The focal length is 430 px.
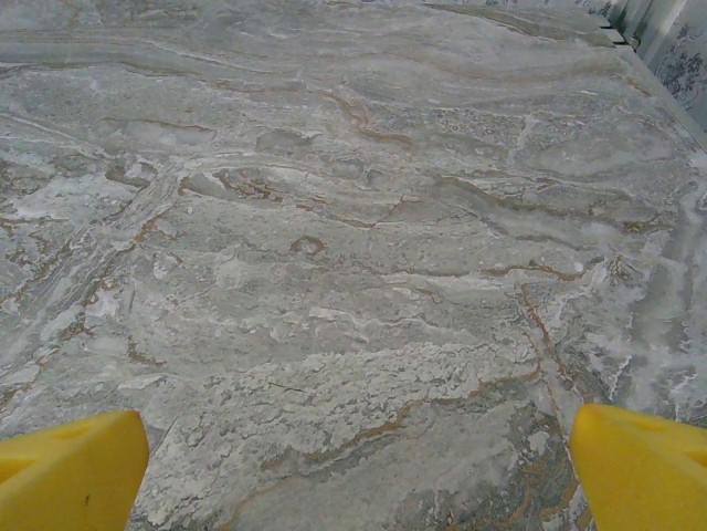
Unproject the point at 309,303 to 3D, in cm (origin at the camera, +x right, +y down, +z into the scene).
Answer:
(-1.9, 1.6, 17.9)

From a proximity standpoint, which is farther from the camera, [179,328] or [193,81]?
[193,81]

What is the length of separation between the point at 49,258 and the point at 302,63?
19.8 centimetres

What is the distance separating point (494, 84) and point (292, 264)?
0.653 ft

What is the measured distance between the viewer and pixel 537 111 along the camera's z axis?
10.75 inches

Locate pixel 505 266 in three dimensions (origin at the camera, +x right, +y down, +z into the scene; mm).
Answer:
(68, 0, 196)

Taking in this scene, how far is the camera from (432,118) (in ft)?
0.863

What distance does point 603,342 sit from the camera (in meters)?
0.174

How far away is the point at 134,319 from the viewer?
17.2 cm

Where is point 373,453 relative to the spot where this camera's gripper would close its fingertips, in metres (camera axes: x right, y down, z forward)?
(0.005, 0.028, 0.052)

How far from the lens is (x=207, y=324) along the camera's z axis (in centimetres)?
17.2

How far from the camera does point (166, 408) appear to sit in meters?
0.151

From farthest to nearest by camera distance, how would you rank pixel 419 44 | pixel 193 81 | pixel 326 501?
pixel 419 44 → pixel 193 81 → pixel 326 501

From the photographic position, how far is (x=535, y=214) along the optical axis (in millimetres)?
217

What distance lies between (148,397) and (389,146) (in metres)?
0.174

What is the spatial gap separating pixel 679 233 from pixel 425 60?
0.195 metres

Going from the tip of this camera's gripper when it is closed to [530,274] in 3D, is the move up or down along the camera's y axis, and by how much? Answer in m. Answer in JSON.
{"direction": "up", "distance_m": 0.031}

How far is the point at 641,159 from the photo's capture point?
0.248m

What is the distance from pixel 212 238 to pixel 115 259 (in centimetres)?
4.2

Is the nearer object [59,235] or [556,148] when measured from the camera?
[59,235]

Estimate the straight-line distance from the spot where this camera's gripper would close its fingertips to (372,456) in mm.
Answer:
59

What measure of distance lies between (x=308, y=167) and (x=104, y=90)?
147 millimetres

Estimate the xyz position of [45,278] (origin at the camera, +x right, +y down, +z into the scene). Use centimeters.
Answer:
(-13.1, 0.5, 18.1)

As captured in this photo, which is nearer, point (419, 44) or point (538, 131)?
point (538, 131)

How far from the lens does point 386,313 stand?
0.178 meters

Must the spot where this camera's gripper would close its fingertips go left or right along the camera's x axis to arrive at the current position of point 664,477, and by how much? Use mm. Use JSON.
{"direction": "right", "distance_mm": 48}

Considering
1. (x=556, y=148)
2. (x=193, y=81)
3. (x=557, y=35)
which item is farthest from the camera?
(x=557, y=35)
